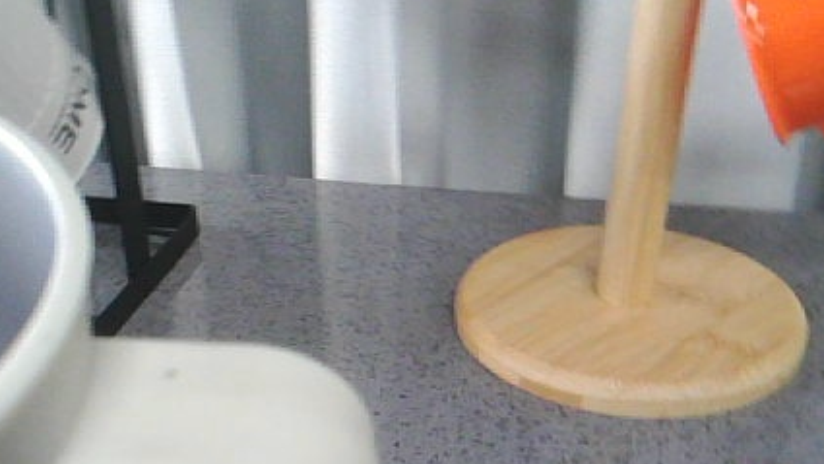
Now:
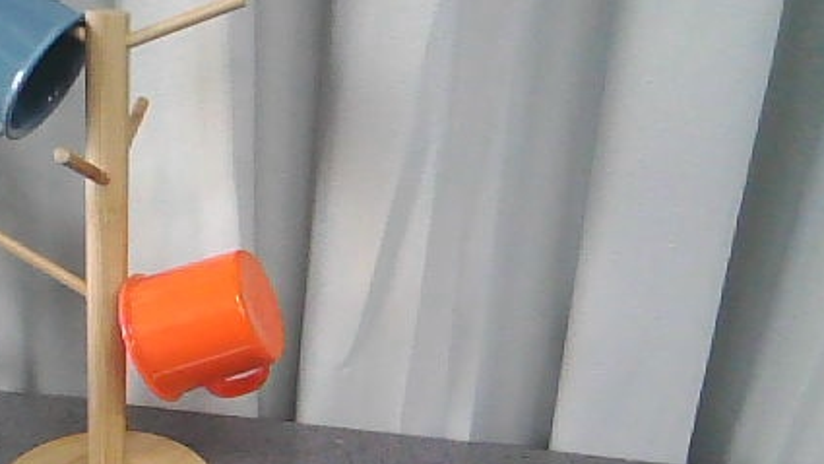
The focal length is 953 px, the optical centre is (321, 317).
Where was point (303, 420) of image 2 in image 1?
out of view
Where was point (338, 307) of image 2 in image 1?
out of view
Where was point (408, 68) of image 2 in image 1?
out of view
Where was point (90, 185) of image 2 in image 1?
out of view
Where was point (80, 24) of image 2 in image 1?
out of view
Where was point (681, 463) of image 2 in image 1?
out of view
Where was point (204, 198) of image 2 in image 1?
out of view
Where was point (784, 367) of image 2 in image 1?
out of view
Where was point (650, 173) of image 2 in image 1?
out of view
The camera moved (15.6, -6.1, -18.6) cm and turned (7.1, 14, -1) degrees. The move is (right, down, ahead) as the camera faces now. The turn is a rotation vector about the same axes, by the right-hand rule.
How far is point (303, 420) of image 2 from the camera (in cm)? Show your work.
Match in image 1: out of view, so can't triangulate
Estimated depth: about 70.0 cm
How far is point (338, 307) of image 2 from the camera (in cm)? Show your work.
Match in image 1: out of view, so can't triangulate
Estimated depth: about 65.4 cm
